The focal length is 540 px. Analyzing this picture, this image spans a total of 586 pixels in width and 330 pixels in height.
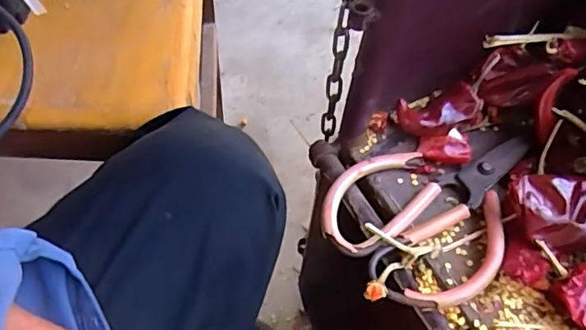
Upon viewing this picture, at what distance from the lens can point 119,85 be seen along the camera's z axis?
39.0 cm

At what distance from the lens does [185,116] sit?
33.8cm

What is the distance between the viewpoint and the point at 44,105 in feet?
1.22

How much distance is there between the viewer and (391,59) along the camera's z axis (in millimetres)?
322

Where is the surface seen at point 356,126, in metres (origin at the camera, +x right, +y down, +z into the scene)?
(0.042, -0.026, 0.359)

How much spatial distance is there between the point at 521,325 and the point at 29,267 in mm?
272

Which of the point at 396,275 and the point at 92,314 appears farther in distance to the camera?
the point at 396,275

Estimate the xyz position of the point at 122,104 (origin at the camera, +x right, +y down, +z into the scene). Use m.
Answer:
(-0.120, -0.043, 0.383)

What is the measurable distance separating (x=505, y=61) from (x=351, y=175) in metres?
0.15

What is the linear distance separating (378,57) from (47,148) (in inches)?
9.69

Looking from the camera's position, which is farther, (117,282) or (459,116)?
(459,116)

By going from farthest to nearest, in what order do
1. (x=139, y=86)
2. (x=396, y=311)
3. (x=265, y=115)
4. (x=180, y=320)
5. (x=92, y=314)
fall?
(x=265, y=115) > (x=396, y=311) > (x=139, y=86) > (x=180, y=320) > (x=92, y=314)

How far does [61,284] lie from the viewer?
0.29 meters

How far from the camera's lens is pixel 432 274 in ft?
1.08

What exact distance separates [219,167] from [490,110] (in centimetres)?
20.9

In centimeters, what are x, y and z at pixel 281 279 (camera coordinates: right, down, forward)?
(-1.7, 16.0, 75.7)

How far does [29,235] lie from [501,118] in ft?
1.06

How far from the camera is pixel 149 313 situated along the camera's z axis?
306mm

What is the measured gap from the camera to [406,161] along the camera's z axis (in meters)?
0.37

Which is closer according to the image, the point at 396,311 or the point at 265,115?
the point at 396,311

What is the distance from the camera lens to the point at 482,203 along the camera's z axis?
0.35 metres

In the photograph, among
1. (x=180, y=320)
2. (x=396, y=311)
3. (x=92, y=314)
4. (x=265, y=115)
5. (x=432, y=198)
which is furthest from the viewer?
(x=265, y=115)

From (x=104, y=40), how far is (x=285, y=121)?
0.52 meters
